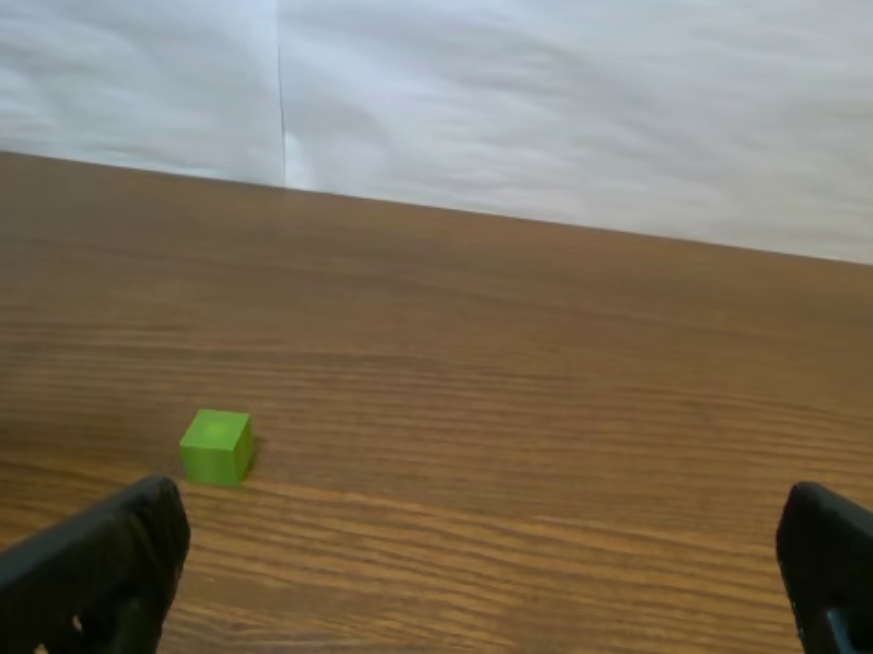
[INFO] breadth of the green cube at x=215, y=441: 0.034 meters.
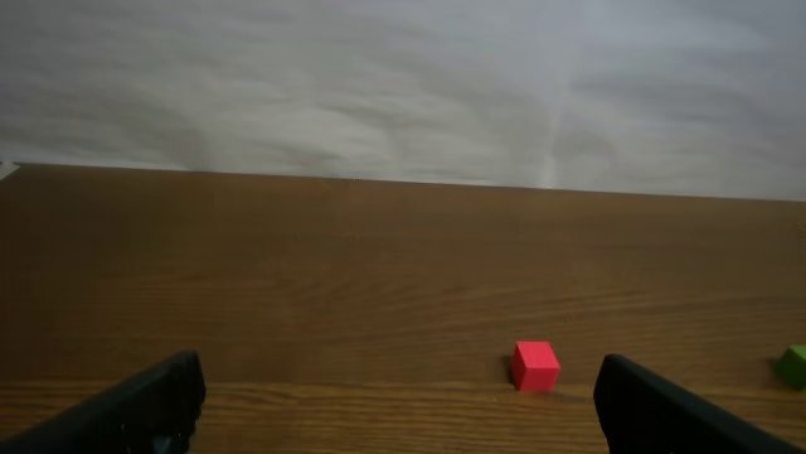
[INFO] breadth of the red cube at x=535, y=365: 0.035 meters.
